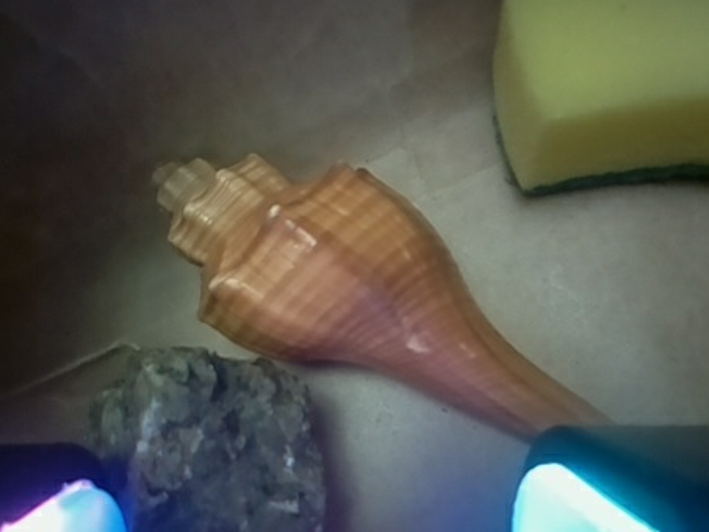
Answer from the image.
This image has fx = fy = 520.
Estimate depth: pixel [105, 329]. About 9.1 cm from the camera.
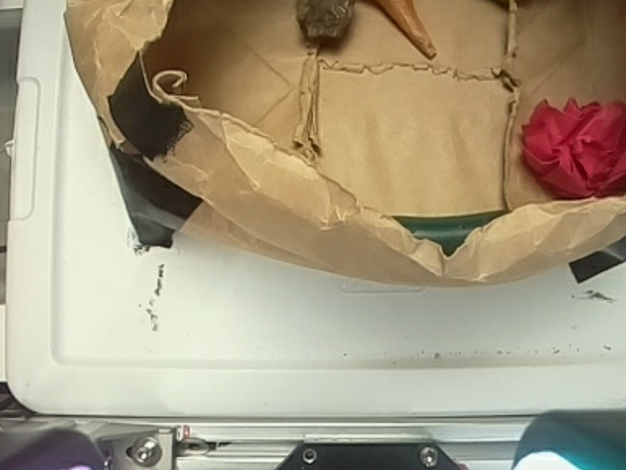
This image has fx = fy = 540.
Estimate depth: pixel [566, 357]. About 27.2 cm from the camera.
